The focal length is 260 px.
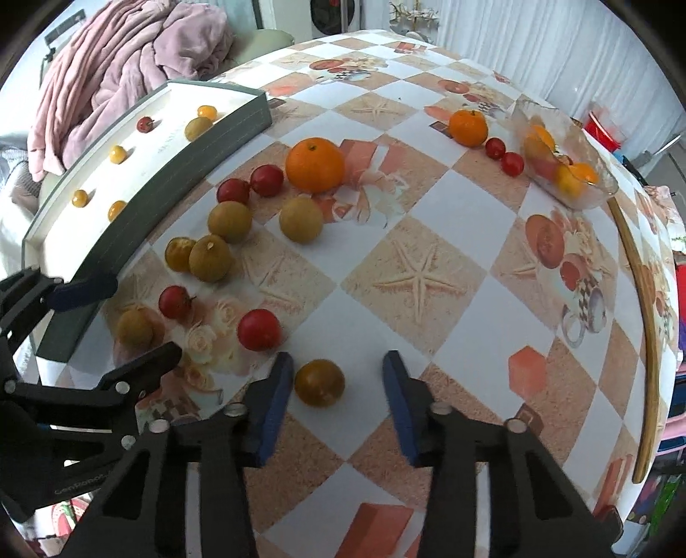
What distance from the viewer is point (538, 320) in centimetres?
12.9

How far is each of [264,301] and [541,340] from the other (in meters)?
0.17

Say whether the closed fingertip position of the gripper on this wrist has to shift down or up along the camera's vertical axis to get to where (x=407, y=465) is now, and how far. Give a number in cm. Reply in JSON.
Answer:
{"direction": "down", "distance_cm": 4.8}

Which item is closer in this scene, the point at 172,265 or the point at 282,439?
the point at 282,439

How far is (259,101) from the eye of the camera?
0.557 feet

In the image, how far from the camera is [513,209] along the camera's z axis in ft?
0.53

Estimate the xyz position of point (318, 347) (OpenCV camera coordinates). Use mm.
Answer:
(-9, 27, 130)

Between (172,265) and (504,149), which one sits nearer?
(172,265)

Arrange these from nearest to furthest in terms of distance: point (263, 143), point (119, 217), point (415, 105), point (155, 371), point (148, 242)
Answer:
point (155, 371), point (119, 217), point (148, 242), point (263, 143), point (415, 105)

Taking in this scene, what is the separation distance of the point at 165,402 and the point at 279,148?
7.87 inches

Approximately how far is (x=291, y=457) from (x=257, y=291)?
0.09m

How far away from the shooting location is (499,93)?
24.6 centimetres

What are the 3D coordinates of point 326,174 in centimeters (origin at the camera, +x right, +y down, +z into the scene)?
(-0.6, -7.1, 14.8)

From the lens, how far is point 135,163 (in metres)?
0.19

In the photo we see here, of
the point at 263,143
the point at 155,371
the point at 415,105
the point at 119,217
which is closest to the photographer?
the point at 155,371

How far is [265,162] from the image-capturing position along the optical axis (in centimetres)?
18.3

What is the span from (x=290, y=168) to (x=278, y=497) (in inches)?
7.31

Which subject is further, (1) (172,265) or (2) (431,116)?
(2) (431,116)

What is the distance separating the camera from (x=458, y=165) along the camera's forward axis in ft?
0.58

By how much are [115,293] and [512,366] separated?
26.9 cm

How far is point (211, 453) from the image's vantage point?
0.06 metres

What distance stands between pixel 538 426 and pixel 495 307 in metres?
0.08

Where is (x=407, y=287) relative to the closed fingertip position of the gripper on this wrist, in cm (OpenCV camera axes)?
(3.8, -3.9, 1.1)

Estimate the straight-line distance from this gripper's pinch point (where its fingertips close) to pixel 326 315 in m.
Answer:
0.03

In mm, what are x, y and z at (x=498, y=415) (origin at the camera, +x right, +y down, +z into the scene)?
(87, 66, 111)

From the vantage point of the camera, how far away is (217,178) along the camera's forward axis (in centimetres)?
17.9

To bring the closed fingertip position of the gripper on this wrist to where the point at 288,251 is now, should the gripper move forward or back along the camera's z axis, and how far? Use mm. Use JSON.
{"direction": "forward", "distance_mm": 22}
